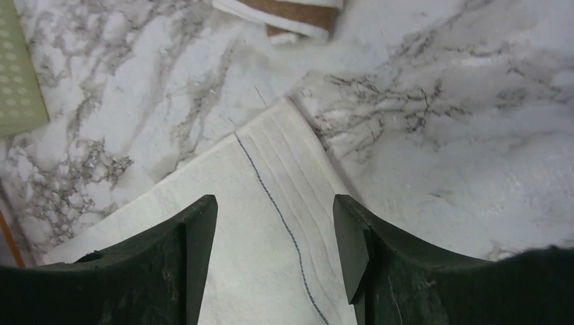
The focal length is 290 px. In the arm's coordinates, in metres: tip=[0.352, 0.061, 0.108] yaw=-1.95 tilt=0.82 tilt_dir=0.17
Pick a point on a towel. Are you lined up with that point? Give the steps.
Towel: at (273, 284)
Where the gripper would land, going straight down: (337, 166)
Offset right in the image ≈ -0.064 m
Offset up in the image ≈ -0.127 m
Image right, in the arm's axes = (cos(yaw), sin(yaw)) = (cos(-1.95), sin(-1.95)) = (-0.370, -0.929)
Image up, in the arm's axes = (-sin(yaw), cos(yaw)) = (0.929, -0.370)
Move = offset right · image right + offset up · image up = -0.064 · (-0.370, -0.929) + (-0.127) · (0.929, -0.370) = (-0.094, 0.106) m
New position = tip + move = (0.352, 0.061) + (-0.094, 0.106) = (0.258, 0.167) m
Length of the move = √((-0.094)² + 0.106²) = 0.142 m
Lined up (within 0.02 m)? 0.142 ≥ 0.02, so no
